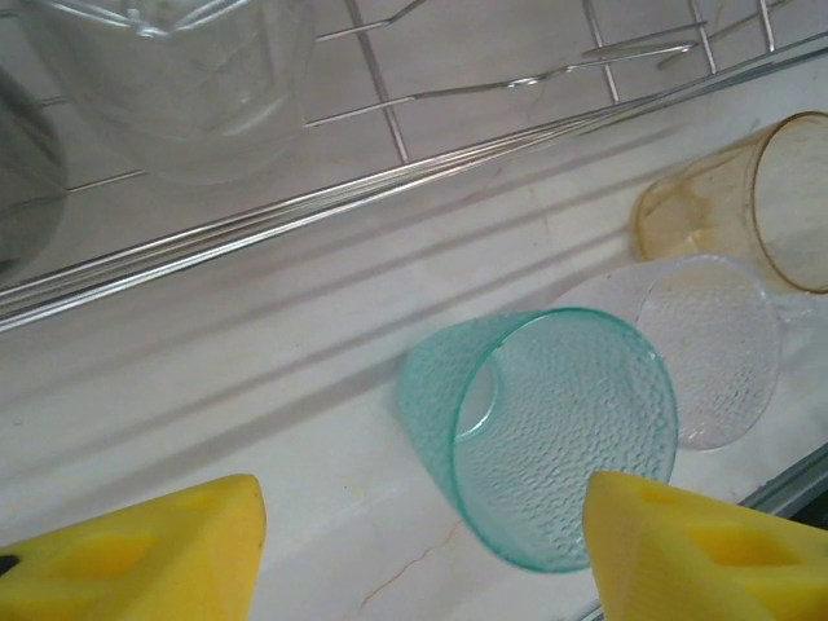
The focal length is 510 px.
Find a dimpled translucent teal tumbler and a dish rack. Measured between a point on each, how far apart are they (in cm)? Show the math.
Dimpled translucent teal tumbler: pixel (522, 404), depth ≈ 22.4 cm
Dish rack: pixel (30, 300), depth ≈ 18.5 cm
Difference across the image ≈ 19.4 cm
Depth difference = 22.4 - 18.5 = 3.9 cm
Distance = √(difference across the image² + depth difference²) = √(19.4² + 3.9²) = 19.8 cm
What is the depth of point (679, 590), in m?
0.061
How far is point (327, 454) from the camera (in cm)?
22.1
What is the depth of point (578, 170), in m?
0.259
